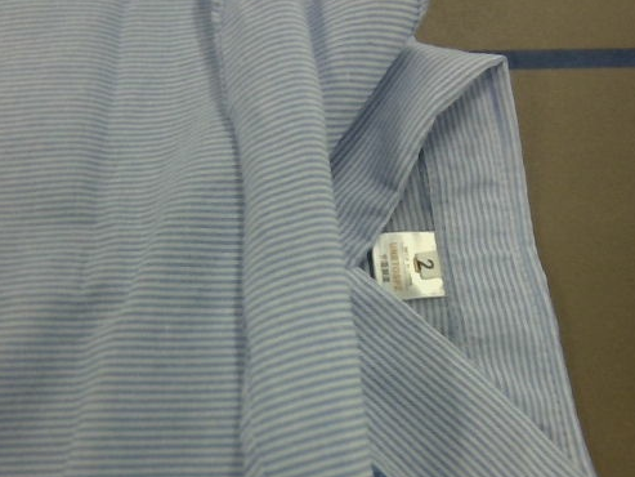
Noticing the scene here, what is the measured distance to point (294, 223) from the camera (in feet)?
0.591

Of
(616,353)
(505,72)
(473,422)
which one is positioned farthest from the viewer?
(505,72)

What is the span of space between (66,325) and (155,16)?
0.440 feet

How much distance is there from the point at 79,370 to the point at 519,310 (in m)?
0.148

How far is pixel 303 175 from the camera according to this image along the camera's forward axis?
0.186 m

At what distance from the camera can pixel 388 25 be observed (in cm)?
21.9

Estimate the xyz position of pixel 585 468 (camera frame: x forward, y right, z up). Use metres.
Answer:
(0.182, 0.085, -0.073)

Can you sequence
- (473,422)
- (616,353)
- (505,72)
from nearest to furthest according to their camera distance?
(473,422), (616,353), (505,72)

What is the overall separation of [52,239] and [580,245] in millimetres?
193

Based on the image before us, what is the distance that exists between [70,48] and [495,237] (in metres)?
0.184

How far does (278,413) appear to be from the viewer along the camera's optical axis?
161 mm

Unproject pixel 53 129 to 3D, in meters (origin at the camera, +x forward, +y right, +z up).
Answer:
(0.233, -0.100, 0.041)

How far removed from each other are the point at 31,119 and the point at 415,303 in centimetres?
16.1

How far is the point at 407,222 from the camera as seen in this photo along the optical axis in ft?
0.730

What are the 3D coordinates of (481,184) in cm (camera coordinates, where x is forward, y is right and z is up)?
(22.3, 6.2, 2.0)

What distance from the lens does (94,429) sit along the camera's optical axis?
0.592ft

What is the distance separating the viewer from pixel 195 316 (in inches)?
7.56

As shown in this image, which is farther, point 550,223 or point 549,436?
point 550,223

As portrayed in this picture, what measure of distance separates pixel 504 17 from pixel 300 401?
189mm

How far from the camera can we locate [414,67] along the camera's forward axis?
24.0 cm

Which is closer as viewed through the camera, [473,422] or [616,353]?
[473,422]

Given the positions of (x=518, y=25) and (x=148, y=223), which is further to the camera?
(x=518, y=25)

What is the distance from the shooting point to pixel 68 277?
8.33 inches
